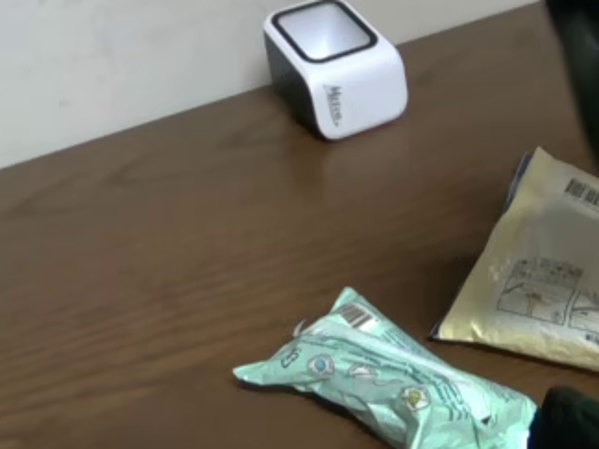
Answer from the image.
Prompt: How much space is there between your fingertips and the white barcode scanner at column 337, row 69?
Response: ~415 millimeters

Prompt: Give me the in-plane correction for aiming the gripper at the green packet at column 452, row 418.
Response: Right 86 millimeters / down 111 millimeters

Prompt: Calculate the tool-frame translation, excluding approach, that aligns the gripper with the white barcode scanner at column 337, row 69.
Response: Right 77 millimeters / down 40 millimeters

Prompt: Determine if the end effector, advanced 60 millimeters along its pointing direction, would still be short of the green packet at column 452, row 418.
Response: Yep

